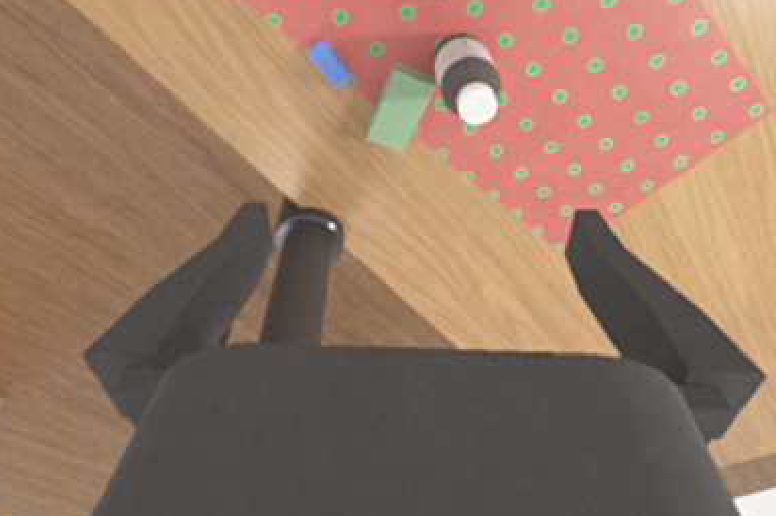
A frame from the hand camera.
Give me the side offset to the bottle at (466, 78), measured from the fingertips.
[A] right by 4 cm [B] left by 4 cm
[A] right by 4 cm
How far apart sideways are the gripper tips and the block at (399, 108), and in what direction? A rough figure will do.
left by 2 cm
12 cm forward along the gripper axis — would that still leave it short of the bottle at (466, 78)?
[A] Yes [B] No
[A] Yes
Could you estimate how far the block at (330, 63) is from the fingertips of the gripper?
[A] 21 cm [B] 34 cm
[B] 34 cm
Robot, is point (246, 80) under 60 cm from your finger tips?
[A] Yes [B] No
[A] Yes
